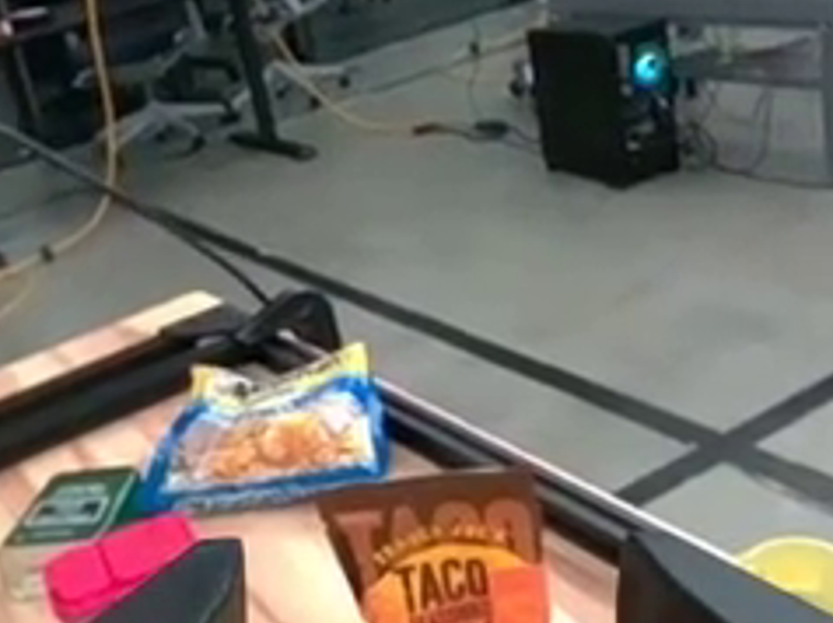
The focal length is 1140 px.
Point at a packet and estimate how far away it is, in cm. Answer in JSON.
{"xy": [271, 442], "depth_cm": 65.1}
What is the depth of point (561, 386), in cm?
255.1
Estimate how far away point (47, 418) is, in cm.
79.0
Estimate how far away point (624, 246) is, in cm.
317.5
